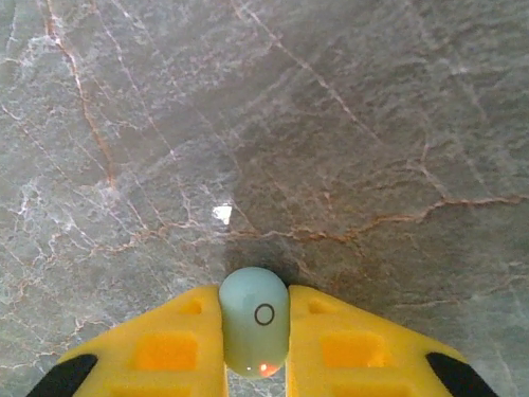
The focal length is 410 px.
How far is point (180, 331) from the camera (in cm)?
7.1
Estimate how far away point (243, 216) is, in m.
0.086
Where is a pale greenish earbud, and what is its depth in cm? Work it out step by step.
Pixel: (253, 295)
Opposite edges: (254, 267), (254, 377)
Size in the image = 377 - 267 = 110 px
Actual size ≈ 2.2 cm
Distance = focal length · actual size / size in the image = 410 · 2.2 / 110 = 8.2 cm
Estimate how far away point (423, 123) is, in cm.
6.5
